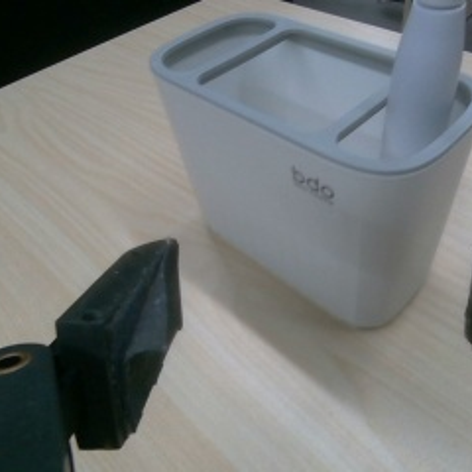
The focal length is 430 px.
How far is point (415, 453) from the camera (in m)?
0.188
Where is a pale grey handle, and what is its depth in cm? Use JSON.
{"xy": [423, 75], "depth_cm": 14.4}
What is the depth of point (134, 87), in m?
0.414
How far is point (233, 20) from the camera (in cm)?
23.1
